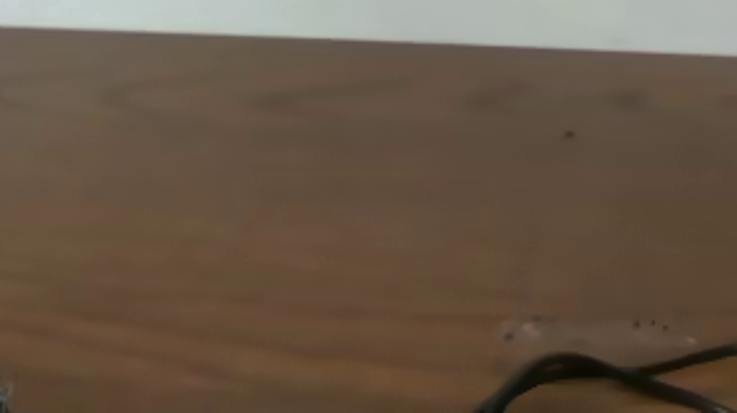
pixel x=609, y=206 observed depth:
431 mm
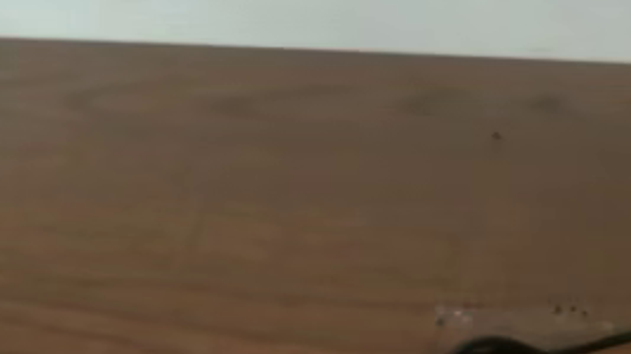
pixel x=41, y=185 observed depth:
453 mm
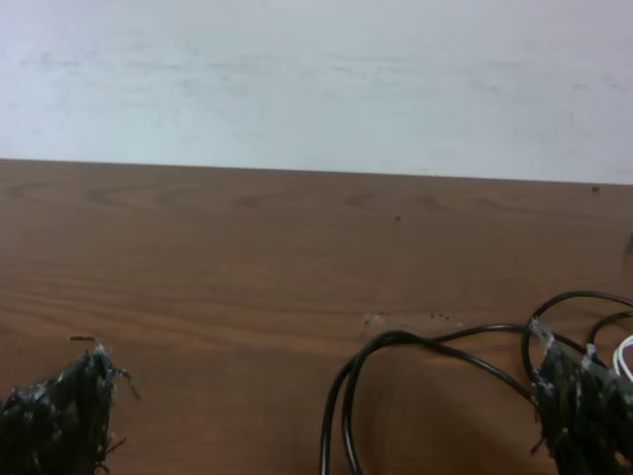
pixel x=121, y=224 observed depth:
478 mm
